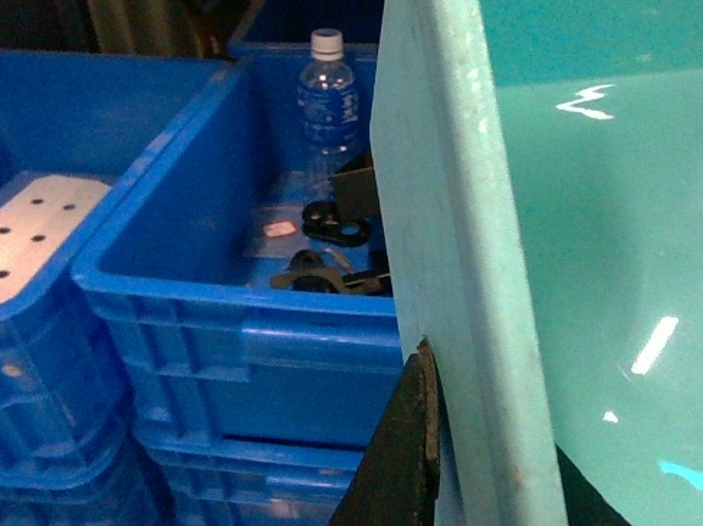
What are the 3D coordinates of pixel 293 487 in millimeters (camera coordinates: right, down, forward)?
(-41, 165, 435)

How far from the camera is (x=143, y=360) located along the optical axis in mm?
391

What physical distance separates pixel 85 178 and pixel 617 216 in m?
0.730

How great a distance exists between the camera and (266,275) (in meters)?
0.615

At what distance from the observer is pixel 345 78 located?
0.613 metres

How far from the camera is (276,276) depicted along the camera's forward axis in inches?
22.70

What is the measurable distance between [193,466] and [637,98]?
1.314ft

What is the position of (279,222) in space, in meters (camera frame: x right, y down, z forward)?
(-0.083, -0.048, 0.688)

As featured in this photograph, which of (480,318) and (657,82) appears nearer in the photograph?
(480,318)

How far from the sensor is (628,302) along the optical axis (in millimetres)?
151

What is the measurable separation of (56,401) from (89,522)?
0.432ft

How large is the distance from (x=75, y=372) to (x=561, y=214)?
34.0 cm

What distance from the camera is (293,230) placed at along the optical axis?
2.211ft

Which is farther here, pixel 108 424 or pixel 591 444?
pixel 108 424

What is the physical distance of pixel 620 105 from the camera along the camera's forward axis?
6.24 inches

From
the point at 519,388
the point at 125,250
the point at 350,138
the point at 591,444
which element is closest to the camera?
the point at 519,388

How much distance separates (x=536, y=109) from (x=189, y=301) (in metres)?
0.242

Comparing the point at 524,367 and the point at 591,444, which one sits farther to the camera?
the point at 591,444

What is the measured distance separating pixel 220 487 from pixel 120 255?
0.196 meters

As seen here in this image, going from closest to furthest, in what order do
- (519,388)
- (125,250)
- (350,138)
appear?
(519,388) < (125,250) < (350,138)

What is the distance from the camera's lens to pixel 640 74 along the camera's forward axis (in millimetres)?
159

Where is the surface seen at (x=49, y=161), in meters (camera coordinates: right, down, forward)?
(-0.396, -0.134, 0.790)

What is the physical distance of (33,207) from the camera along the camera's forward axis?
70.8 centimetres
